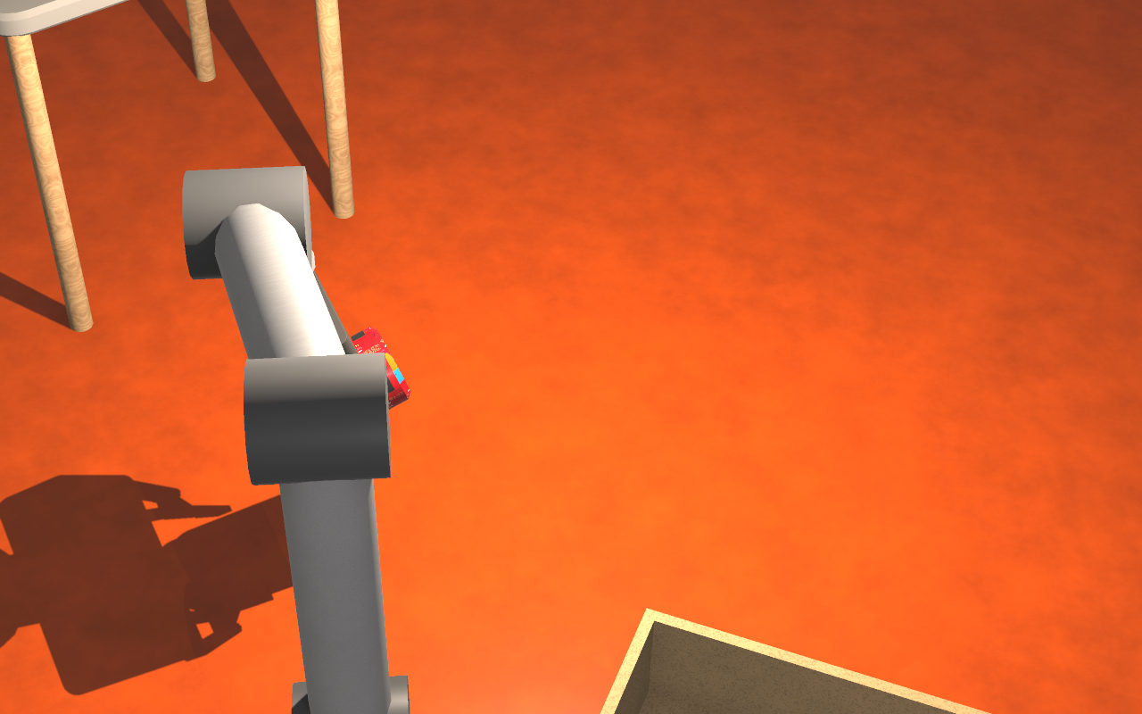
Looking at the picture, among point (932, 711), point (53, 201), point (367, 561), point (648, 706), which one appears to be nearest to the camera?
point (367, 561)

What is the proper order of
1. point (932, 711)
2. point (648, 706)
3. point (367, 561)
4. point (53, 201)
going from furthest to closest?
point (53, 201), point (648, 706), point (932, 711), point (367, 561)

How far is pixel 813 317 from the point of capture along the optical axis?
2.314 m

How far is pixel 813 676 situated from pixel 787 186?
907 mm

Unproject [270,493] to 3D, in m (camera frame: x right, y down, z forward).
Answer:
(-0.341, 0.154, 2.082)

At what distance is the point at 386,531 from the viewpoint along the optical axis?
6.707 ft

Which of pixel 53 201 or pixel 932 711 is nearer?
pixel 932 711

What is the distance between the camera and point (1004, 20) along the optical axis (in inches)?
110.65

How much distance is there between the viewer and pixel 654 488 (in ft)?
6.885

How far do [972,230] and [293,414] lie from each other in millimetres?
1339

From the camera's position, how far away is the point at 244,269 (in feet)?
4.970

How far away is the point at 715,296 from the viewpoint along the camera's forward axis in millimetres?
2338

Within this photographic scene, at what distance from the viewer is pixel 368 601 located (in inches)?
59.60

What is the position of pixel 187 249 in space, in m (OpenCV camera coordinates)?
(-0.331, -0.093, 1.588)

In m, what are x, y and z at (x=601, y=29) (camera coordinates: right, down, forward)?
(0.046, -0.495, 2.771)

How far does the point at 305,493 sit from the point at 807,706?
0.645 metres

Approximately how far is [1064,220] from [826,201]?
31.9 centimetres

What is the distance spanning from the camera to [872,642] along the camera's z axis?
1946 mm

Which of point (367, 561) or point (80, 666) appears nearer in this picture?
point (367, 561)

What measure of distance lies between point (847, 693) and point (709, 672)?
14.1 centimetres

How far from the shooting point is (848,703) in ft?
5.861

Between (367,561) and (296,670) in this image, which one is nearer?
(367,561)

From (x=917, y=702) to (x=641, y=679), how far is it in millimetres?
272
